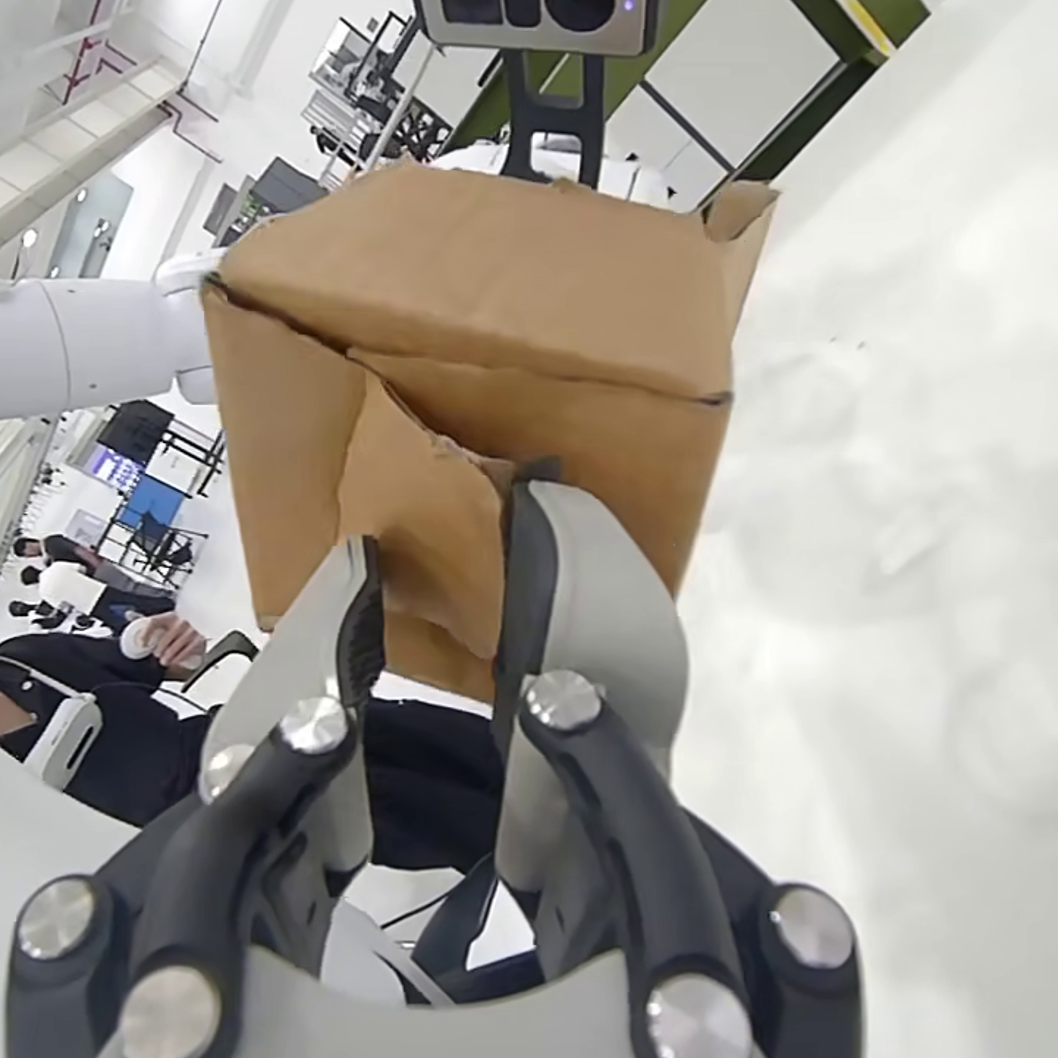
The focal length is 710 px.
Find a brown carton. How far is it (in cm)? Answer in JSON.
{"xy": [417, 335], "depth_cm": 11.8}
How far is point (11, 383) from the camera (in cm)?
43.2
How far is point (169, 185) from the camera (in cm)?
558.4
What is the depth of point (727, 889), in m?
0.07
